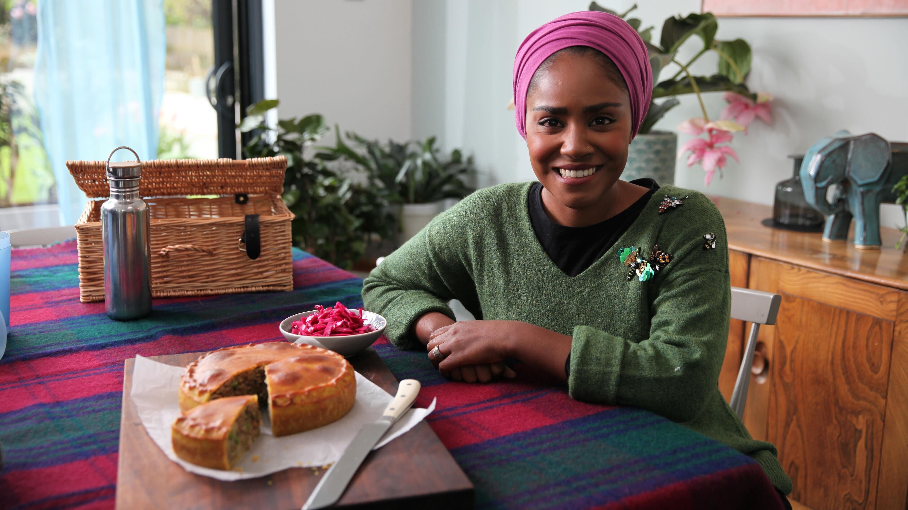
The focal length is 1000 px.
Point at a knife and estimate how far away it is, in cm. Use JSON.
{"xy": [360, 448], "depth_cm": 113.6}
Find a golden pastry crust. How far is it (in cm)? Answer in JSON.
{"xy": [284, 380], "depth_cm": 121.6}
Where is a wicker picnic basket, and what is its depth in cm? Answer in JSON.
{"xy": [195, 227], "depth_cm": 179.3}
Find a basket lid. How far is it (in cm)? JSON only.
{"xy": [190, 176], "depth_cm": 187.3}
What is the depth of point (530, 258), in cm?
158.3
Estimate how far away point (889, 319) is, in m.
1.893
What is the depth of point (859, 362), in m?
1.968
